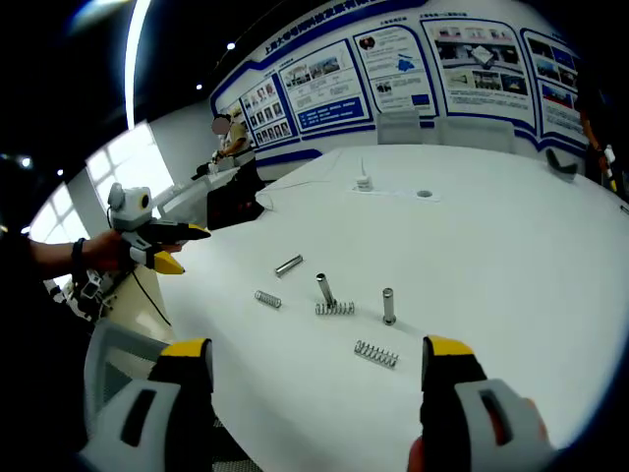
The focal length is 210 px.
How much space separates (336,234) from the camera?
426mm

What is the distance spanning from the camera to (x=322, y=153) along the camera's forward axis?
107.31 inches

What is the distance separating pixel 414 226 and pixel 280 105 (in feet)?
10.043

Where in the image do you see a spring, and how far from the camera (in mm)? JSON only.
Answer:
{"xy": [375, 353], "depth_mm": 202}

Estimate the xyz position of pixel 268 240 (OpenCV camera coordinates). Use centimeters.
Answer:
(-11.9, -0.8, 49.1)

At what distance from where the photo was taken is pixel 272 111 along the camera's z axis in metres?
2.706

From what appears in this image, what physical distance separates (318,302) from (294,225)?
0.261m

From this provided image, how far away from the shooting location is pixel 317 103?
7.240 ft

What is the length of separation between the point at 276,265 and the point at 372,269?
187 millimetres

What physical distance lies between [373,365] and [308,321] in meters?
0.112

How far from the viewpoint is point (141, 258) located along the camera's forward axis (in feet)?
0.649

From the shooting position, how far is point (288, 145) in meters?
3.000

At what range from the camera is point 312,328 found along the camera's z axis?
0.854 ft

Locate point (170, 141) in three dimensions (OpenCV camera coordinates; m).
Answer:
(-3.124, -2.171, 3.150)

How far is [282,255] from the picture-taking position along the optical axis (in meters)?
0.421

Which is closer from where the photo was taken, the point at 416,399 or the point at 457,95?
the point at 416,399

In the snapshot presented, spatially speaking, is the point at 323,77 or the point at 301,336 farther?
the point at 323,77

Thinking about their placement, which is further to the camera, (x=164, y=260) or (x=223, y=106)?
(x=223, y=106)
